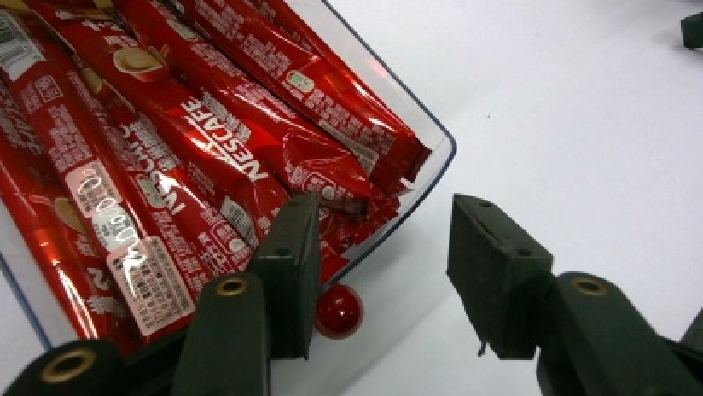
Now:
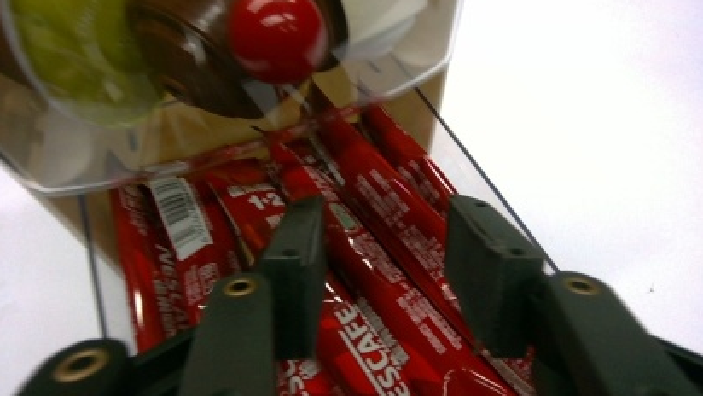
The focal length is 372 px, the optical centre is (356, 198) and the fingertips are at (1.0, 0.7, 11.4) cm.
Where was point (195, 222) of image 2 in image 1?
[23, 43]
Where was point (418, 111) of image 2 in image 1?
out of view
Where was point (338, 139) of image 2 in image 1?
out of view
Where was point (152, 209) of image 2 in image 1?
out of view
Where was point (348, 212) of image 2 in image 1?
[188, 28]
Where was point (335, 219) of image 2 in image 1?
[173, 31]
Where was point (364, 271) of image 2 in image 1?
[205, 70]
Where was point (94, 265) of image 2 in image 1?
out of view
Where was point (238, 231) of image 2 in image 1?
[73, 49]
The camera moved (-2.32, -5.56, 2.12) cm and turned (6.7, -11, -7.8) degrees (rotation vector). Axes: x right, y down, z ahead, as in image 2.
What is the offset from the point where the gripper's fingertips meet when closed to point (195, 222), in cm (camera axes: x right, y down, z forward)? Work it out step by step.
In image 1: (23, 43)
Lens distortion: small
With the camera's turn undone = (23, 43) rotated by (-6.7, 11, 7.8) degrees = (160, 76)
Disparity in y = 76 - 222 = -146 px
Pixels from centre = 76 - 198 = -122 px
Depth = (focal length · move down - pixels from centre · move ahead) / disparity = (372 · (-5.56) - (-122) · 2.12) / (-146) = (-2068.32 - (-258.64)) / (-146) = -1809.68 / (-146) = 12.4 cm
Right of the camera = (x - centre x) · depth / focal length = (195 - 356) · 12.4 / 372 = -5.4 cm
Down from the camera = (y - centre y) · depth / focal length = (222 - 198) · 12.4 / 372 = 0.8 cm
From the fingertips = (right, down, depth) - fingertips = (-5.4, 0.8, 12.4) - (1.0, 0.7, 11.4) = (-6.4, 0.1, 1.0) cm
Between the fingers? no
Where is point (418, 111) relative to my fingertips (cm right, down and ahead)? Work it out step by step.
In image 1: out of view, so can't triangulate
Estimated depth ≈ 14.4 cm
Right of the camera = (x - centre x) · depth / focal length = (418 - 356) · 14.4 / 372 = 2.4 cm
Down from the camera = (y - centre y) · depth / focal length = (111 - 198) · 14.4 / 372 = -3.4 cm
From the fingertips = (right, down, depth) - fingertips = (2.4, -3.4, 14.4) - (1.0, 0.7, 11.4) = (1.4, -4.1, 3.0) cm
Between the fingers? no
